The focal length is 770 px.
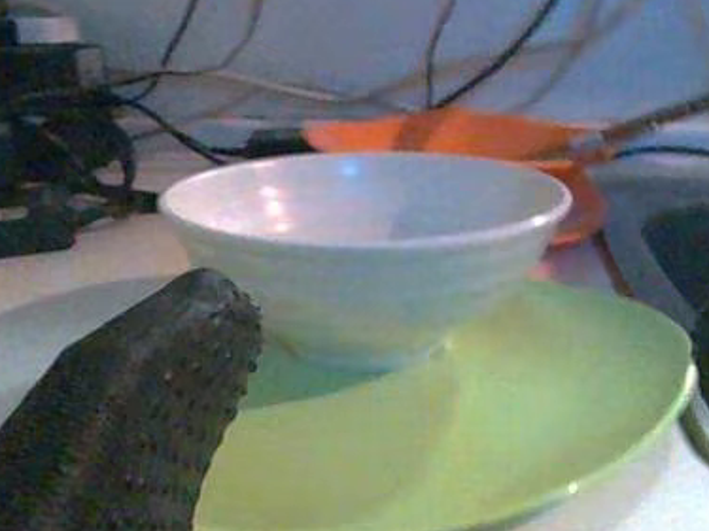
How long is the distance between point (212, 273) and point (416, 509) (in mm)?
153

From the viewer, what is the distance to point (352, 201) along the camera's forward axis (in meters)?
0.384

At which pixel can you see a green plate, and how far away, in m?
[532,424], 0.275 m

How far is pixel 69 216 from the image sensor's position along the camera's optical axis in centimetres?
50.9

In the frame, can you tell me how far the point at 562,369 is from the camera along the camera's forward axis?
31.1cm

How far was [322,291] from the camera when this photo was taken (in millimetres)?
266

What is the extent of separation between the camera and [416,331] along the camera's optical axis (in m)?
0.291

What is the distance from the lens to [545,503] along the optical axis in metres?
0.227

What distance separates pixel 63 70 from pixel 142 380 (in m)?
0.648

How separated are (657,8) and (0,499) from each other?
2.177 ft

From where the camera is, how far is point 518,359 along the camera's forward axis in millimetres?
323

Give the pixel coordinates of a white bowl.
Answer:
[362, 240]

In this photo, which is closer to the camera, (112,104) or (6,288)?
(6,288)

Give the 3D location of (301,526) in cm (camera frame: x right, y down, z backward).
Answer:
(-1.5, 7.6, -22.5)

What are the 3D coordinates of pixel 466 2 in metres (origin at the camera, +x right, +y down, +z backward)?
(0.094, -0.221, -0.641)

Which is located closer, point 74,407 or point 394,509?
point 74,407

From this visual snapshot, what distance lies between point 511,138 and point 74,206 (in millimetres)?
323

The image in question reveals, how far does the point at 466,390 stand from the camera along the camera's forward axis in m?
0.302

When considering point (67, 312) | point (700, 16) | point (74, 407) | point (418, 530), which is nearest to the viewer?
point (74, 407)
